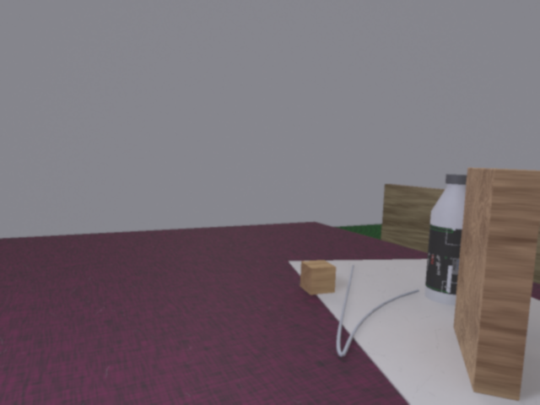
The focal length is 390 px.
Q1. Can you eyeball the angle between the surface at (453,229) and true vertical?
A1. roughly 1°

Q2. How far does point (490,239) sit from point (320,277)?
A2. roughly 10.8 inches

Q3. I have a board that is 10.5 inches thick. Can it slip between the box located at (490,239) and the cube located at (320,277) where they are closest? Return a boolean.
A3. false

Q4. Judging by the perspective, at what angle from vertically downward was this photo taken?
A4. roughly 84°

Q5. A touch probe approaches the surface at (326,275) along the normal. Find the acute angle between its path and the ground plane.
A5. roughly 0°

